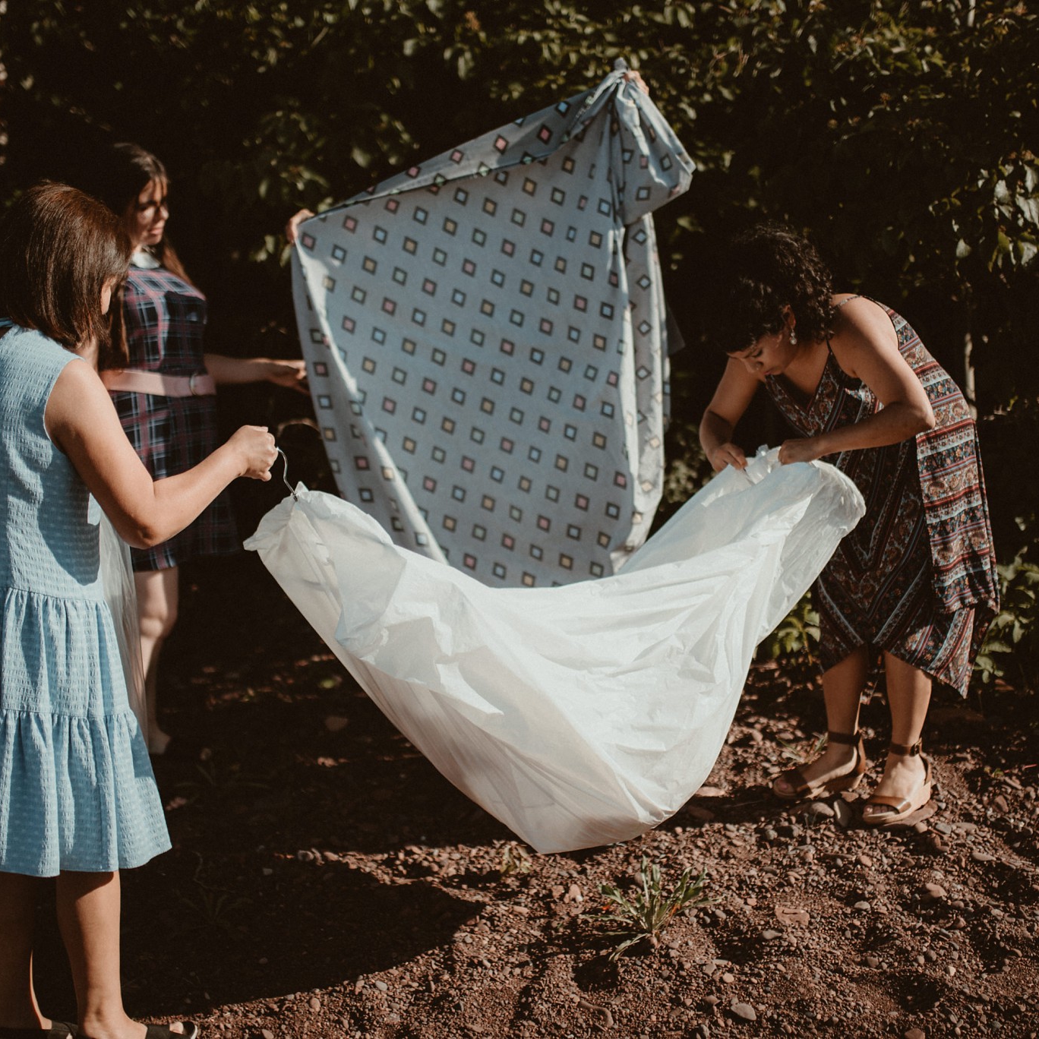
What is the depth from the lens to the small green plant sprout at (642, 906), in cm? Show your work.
Opposite edges: (608, 960), (705, 873)
Physical size across the view ≈ 31.2 cm
Size in pixels = sqrt((705 - 608)^2 + (960 - 873)^2) = 130 px
Focal length ≈ 1090 px
Distance from the camera = focal length * physical size / size in pixels = 1090 * 31.2 / 130 = 261.6 cm
